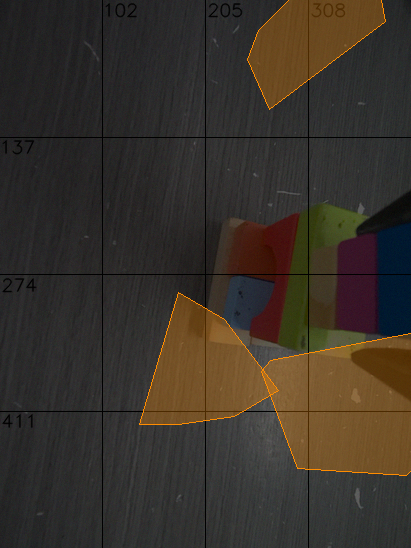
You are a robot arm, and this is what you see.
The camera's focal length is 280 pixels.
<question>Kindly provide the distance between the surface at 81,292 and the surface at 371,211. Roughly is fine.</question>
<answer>approximately 0.20 metres</answer>
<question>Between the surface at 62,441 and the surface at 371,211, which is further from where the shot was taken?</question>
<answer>the surface at 371,211</answer>
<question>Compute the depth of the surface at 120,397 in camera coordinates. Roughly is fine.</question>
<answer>approximately 0.15 metres</answer>
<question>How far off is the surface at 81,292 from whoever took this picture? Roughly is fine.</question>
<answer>approximately 0.15 metres</answer>
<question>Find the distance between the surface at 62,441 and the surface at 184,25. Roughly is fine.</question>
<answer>approximately 0.25 metres</answer>
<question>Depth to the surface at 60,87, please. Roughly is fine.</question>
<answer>approximately 0.16 metres</answer>
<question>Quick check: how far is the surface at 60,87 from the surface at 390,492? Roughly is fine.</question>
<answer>approximately 0.34 metres</answer>
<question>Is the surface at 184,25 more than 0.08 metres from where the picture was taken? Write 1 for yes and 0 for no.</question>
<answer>1</answer>
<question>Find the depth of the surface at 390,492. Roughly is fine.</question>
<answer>approximately 0.20 metres</answer>
